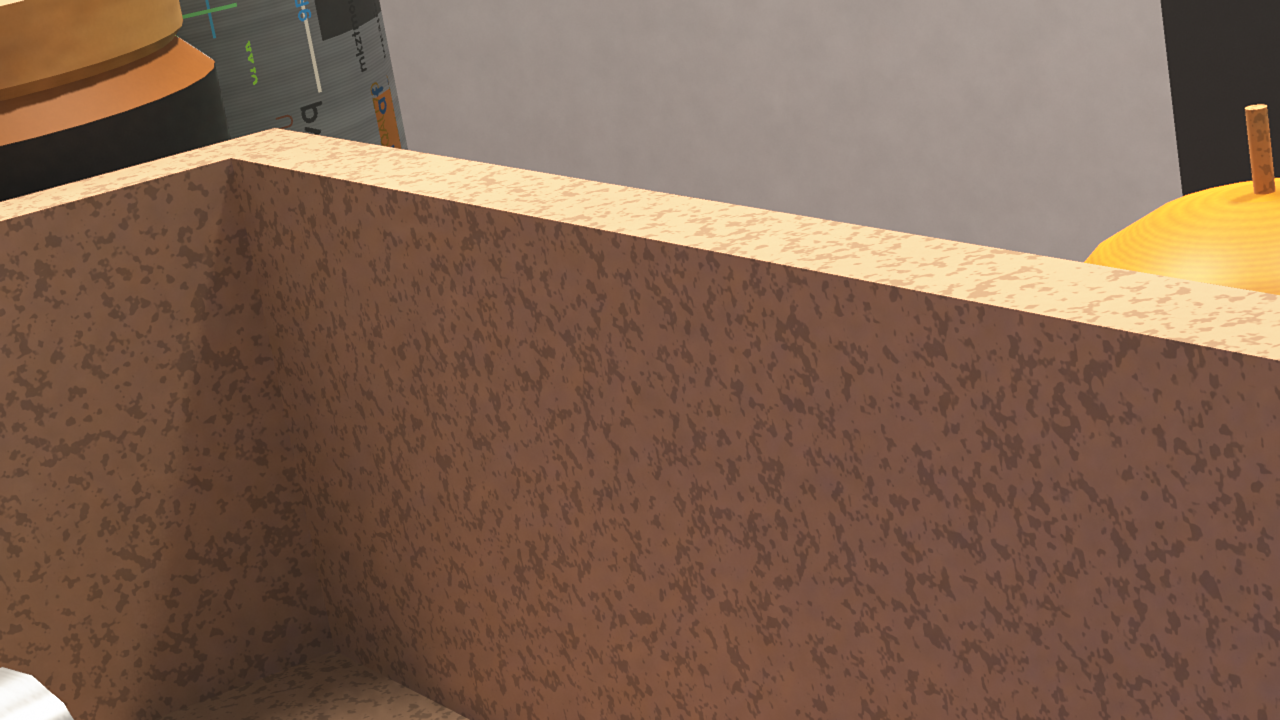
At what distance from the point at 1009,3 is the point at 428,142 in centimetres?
108.3

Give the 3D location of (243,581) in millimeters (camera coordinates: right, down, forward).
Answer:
(-55, 31, 376)

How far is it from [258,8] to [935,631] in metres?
0.237

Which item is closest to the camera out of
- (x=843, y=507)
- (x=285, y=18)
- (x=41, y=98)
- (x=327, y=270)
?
(x=843, y=507)

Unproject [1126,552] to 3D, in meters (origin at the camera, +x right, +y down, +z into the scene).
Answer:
(0.041, 0.016, 0.231)

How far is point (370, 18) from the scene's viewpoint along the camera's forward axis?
0.484 metres

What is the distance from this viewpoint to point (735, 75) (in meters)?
3.852

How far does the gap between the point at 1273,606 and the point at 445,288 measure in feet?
0.435

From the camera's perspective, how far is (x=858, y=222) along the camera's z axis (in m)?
3.804

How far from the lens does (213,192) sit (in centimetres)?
36.6

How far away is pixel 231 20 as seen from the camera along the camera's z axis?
1.496ft

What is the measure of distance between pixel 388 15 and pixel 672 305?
13.099ft

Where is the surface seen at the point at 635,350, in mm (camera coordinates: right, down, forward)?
(0, -1, 290)

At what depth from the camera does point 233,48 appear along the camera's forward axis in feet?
1.499

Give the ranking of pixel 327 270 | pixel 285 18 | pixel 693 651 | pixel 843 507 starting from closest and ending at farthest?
pixel 843 507 → pixel 693 651 → pixel 327 270 → pixel 285 18

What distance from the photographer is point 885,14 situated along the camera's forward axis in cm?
366.7

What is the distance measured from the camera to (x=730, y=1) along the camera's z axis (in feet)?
12.520

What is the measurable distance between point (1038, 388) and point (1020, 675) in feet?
0.098

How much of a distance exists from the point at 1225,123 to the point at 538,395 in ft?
1.723

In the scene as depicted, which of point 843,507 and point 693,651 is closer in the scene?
point 843,507

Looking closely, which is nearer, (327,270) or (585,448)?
(585,448)

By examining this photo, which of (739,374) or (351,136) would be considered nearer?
(739,374)

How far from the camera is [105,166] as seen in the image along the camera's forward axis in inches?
14.94
